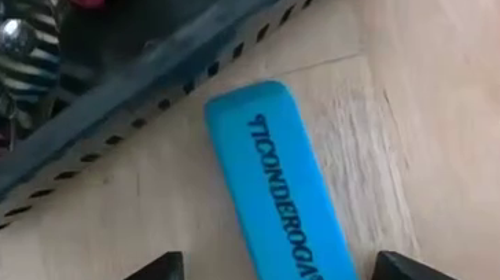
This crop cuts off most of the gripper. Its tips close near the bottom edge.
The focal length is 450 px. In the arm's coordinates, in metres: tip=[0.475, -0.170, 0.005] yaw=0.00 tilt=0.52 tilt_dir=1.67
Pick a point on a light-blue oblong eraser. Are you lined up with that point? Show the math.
Light-blue oblong eraser: pixel (285, 235)
Going straight down, the gripper lands at: (283, 268)
Error right in the image ≈ 0.000 m
Error up in the image ≈ 0.008 m
Image right, in the arm's axes = (cos(yaw), sin(yaw)) = (cos(0.00), sin(0.00)) = (1.000, 0.000)
Image up, in the arm's axes = (-sin(yaw), cos(yaw)) = (0.000, 1.000)
Move = error right * image right + error up * image up = 0.000 * (1.000, 0.000) + 0.008 * (0.000, 1.000) = (0.000, 0.008) m
Goal = tip + move = (0.475, -0.170) + (0.000, 0.008) = (0.475, -0.162) m
Length of the move = sqrt(0.000^2 + 0.008^2) = 0.008 m
Lined up (within 0.02 m)? 0.008 < 0.02, so yes
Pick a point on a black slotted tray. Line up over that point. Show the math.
Black slotted tray: pixel (139, 67)
Going straight down, the gripper lands at: (283, 268)
Error right in the image ≈ -0.022 m
Error up in the image ≈ 0.029 m
Image right, in the arm's axes = (cos(yaw), sin(yaw)) = (cos(0.00), sin(0.00)) = (1.000, 0.000)
Image up, in the arm's axes = (-sin(yaw), cos(yaw)) = (0.000, 1.000)
Move = error right * image right + error up * image up = -0.022 * (1.000, 0.000) + 0.029 * (0.000, 1.000) = (-0.022, 0.029) m
Goal = tip + move = (0.475, -0.170) + (-0.022, 0.029) = (0.453, -0.141) m
Length of the move = sqrt((-0.022)^2 + 0.029^2) = 0.036 m
Lined up before the move (within 0.02 m)? 0.036 >= 0.02, so no
